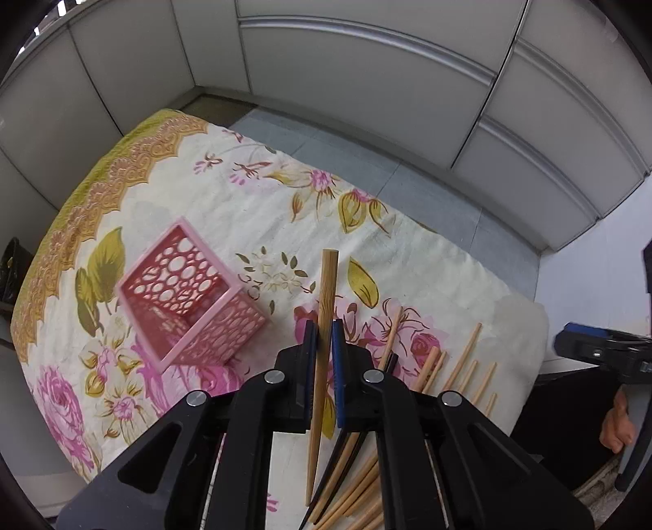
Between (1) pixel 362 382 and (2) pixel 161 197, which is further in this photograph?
(2) pixel 161 197

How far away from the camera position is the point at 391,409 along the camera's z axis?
6.2cm

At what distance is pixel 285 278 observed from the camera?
24.5 cm

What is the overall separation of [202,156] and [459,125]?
55.1 cm

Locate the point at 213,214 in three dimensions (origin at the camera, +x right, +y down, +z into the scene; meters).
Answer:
(-0.134, -0.062, 0.274)

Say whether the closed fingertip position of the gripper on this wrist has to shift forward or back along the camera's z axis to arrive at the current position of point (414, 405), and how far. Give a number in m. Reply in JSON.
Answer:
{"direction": "back", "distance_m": 0.068}

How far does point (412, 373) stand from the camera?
20.9 cm

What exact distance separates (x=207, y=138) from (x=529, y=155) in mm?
663

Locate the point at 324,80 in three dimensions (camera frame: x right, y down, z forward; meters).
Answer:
(-0.003, -0.524, 0.565)

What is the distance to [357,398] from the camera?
72mm

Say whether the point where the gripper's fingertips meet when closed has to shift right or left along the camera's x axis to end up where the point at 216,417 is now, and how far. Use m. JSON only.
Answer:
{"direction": "left", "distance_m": 0.032}

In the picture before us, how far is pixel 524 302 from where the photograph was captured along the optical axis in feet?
0.760

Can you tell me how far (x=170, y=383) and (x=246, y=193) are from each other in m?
0.231

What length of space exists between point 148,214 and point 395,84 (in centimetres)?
58.6

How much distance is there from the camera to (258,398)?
0.215 feet

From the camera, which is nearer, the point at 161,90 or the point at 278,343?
the point at 278,343

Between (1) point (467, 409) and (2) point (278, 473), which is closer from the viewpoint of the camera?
(1) point (467, 409)

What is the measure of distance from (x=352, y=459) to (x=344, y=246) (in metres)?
0.209

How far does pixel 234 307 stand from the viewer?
5.96 inches

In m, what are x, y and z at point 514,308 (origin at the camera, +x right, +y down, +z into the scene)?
(0.217, 0.048, 0.228)

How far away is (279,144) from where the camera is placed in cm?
74.7

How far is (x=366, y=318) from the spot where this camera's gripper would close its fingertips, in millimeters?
107

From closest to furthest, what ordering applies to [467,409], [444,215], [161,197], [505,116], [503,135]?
[467,409] < [161,197] < [505,116] < [503,135] < [444,215]

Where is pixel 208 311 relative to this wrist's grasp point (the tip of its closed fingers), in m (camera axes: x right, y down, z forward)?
(-0.067, -0.009, 0.001)

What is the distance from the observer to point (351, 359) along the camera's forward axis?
0.300 feet

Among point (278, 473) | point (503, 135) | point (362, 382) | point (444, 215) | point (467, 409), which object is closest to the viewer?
point (467, 409)

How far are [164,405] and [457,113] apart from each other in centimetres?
73.2
